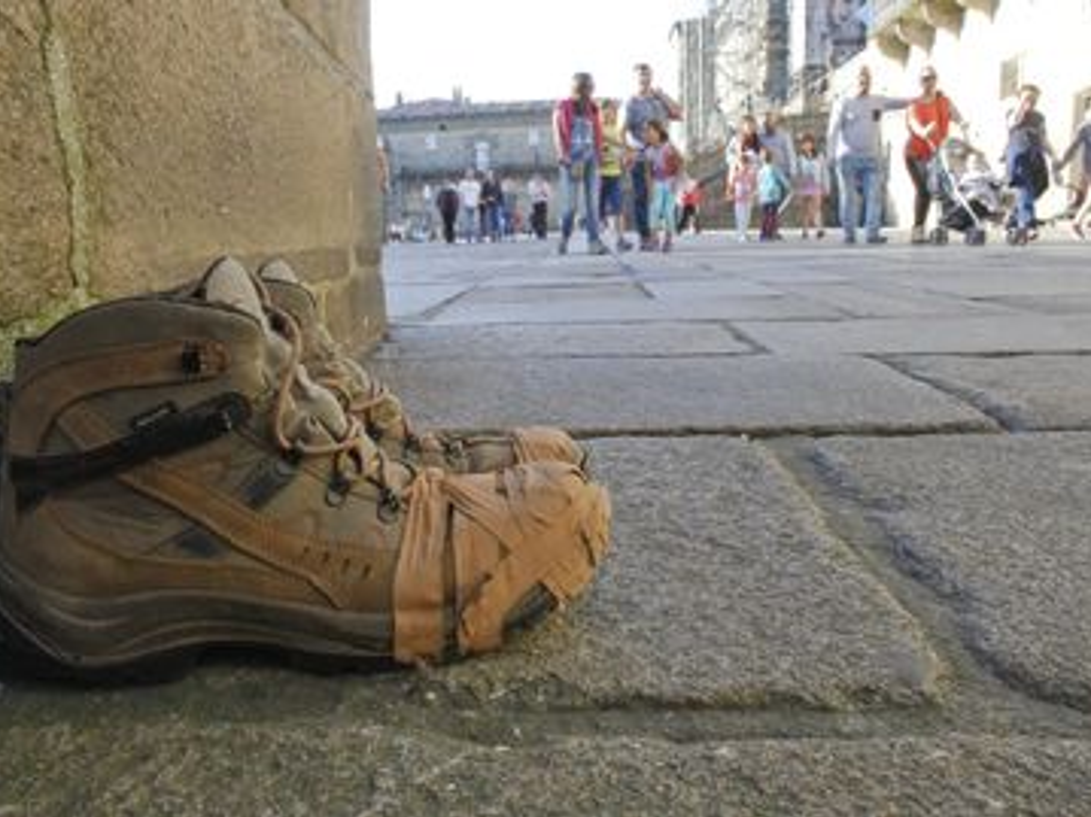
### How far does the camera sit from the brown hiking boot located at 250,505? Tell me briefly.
In camera coordinates, the brown hiking boot located at 250,505 has a depth of 74.4 centimetres.

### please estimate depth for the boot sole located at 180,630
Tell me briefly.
From the viewpoint of this photo, the boot sole located at 180,630 is 73.8 centimetres away.

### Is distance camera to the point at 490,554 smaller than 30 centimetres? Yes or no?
No.

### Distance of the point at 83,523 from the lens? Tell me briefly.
Relative to the camera, the point at 83,523 sits at a depth of 73.8 centimetres.

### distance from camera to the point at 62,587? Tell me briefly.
Along the camera's viewing axis, the point at 62,587 is 73.3 centimetres out.

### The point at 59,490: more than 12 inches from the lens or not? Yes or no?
Yes.

